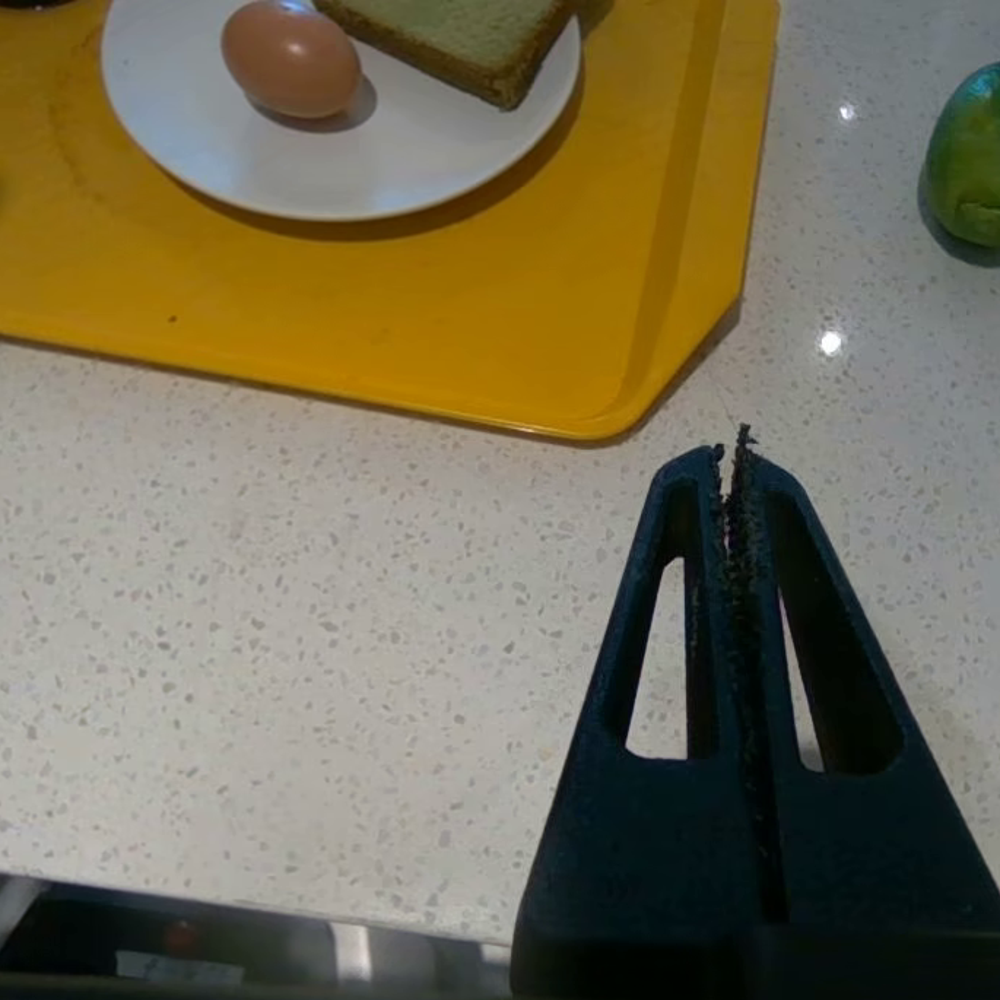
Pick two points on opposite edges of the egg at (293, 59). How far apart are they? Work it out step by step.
True size: about 5.0 cm
Edge pixels: (224, 59), (358, 59)
Size in pixels = 358 - 224 = 134 px
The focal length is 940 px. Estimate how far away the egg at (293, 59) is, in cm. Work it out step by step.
Depth = focal length * true size / size in pixels = 940 * 5.0 / 134 = 35.1 cm
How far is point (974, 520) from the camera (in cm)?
31.3
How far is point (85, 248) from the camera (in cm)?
34.9
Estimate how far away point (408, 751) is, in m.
0.284
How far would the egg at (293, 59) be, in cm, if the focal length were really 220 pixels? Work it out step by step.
Depth = focal length * true size / size in pixels = 220 * 5.0 / 134 = 8.2 cm
